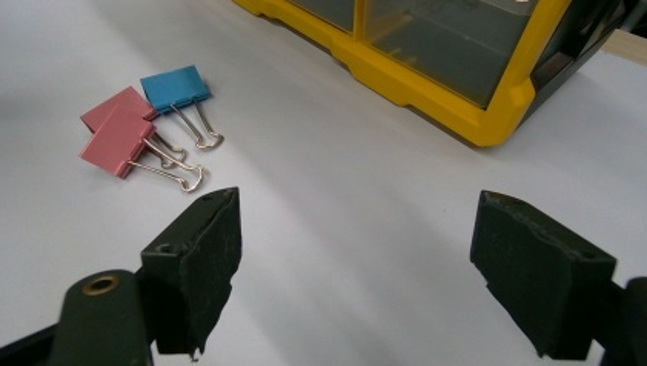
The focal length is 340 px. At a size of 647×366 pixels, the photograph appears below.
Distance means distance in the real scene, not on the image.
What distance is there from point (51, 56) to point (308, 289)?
340 mm

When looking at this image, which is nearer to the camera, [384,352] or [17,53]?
[384,352]

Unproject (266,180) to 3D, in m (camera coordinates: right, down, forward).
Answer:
(-0.037, -0.002, 0.220)

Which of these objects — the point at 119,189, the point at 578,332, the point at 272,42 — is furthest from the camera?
the point at 272,42

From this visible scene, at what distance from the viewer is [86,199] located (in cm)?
21.7

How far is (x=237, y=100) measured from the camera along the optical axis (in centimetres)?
26.9

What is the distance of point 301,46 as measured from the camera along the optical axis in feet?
1.017

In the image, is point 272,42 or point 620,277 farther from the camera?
point 272,42

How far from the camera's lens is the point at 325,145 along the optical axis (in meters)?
0.236

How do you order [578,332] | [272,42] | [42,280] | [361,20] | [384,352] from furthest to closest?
[272,42]
[361,20]
[42,280]
[384,352]
[578,332]

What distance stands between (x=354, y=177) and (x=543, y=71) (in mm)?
130

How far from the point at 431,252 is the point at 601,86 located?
21.5 centimetres

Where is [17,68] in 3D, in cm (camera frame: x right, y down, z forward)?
(-28.1, -10.5, 30.7)

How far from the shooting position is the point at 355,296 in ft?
0.569

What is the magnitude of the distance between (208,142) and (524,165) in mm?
219

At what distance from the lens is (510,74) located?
18.3 centimetres

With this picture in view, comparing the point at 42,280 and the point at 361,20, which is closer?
the point at 42,280

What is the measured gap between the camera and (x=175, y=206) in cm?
21.1

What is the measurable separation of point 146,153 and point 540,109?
11.49 inches

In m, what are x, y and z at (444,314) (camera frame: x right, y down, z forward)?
(0.060, 0.065, 0.166)

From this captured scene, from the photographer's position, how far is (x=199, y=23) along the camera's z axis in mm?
343

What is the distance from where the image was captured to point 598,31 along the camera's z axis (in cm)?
21.4

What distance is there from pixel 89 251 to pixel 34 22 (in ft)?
1.038
